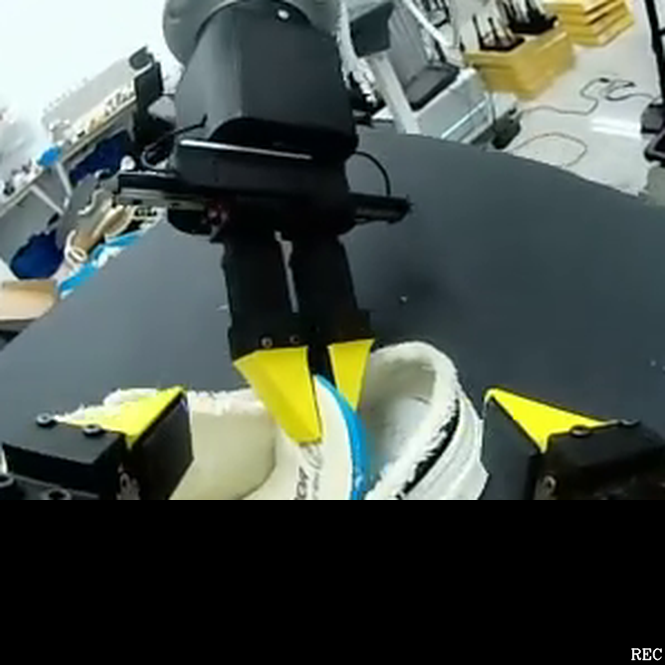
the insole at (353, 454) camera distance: 0.146 m
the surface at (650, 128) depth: 1.414 m
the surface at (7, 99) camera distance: 3.623 m
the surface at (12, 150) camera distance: 3.787 m
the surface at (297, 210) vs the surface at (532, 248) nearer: the surface at (297, 210)
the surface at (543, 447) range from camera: 0.077 m
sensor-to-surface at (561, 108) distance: 1.831 m
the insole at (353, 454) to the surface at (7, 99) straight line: 4.937 m
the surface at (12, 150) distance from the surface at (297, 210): 4.864 m
